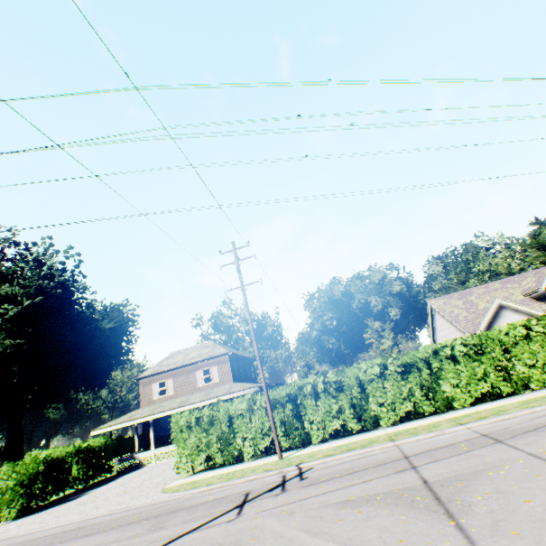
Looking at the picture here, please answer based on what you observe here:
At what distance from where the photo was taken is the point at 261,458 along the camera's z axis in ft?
49.9

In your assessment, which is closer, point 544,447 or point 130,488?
point 544,447

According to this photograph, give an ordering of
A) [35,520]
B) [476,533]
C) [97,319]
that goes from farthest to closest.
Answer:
[97,319] > [35,520] > [476,533]

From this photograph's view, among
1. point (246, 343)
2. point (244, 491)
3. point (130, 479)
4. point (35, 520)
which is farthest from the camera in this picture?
point (246, 343)

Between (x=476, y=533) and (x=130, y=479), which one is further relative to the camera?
(x=130, y=479)

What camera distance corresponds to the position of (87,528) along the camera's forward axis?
435 inches

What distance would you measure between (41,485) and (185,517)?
19.0 meters

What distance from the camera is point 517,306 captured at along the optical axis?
78.4ft

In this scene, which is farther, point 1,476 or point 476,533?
point 1,476

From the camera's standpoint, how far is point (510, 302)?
2400 centimetres

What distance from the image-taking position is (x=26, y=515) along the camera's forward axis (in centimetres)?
1703

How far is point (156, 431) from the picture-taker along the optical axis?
94.7 feet

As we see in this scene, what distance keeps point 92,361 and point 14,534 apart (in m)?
39.1

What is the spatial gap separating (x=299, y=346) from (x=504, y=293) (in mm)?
47108

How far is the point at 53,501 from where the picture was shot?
19.7m

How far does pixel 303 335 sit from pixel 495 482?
57.3 meters

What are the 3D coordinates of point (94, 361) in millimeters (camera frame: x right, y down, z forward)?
(-29720, 14819, 47664)

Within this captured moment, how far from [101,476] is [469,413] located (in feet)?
94.2

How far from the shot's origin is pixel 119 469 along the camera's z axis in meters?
27.9

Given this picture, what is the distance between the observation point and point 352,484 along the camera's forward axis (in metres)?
8.54

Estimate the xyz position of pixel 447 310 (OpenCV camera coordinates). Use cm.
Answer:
(1661, 370, 2799)

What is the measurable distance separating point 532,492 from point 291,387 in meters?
11.7

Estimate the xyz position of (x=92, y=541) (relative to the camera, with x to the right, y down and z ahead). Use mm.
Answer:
(-5862, 8742, 9407)
